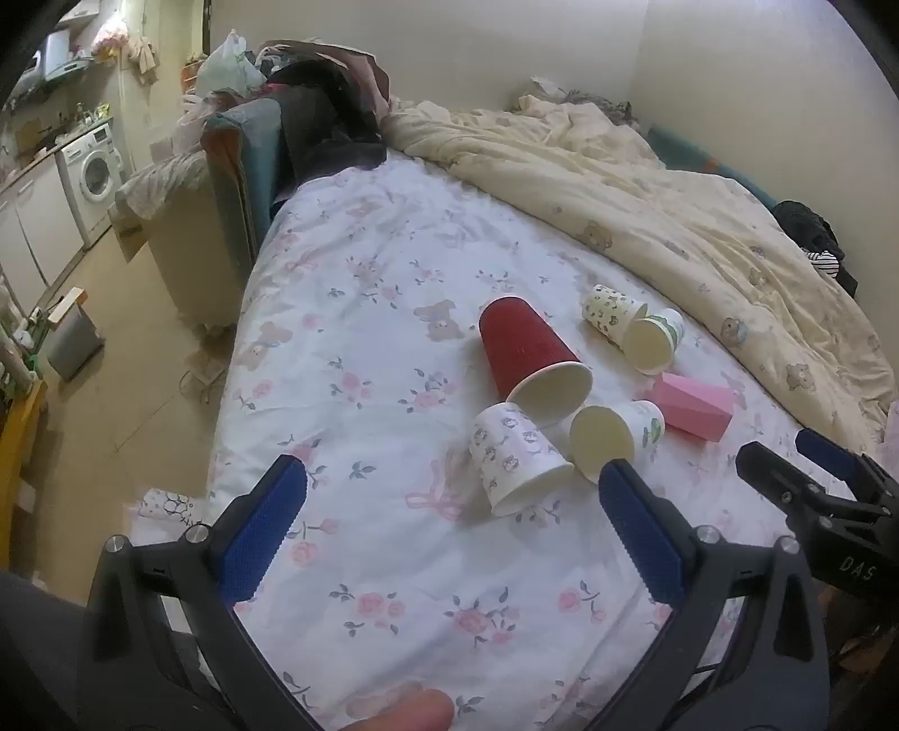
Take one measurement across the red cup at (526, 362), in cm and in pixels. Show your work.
Physical span ≈ 7.1 cm
Edges: (497, 389), (556, 335)
Span in pixels = √((556 - 497)² + (389 - 335)²) = 80 px
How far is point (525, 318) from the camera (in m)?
0.33
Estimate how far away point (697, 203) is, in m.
0.68
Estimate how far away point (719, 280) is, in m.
0.45
